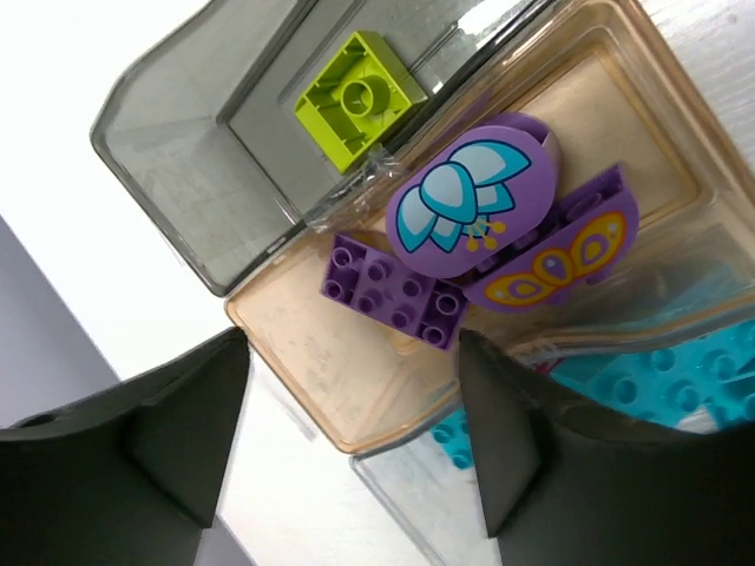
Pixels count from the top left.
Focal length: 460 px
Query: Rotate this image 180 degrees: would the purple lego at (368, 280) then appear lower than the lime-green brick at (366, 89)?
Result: No.
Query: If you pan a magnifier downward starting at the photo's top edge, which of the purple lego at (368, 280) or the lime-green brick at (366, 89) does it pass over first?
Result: The lime-green brick.
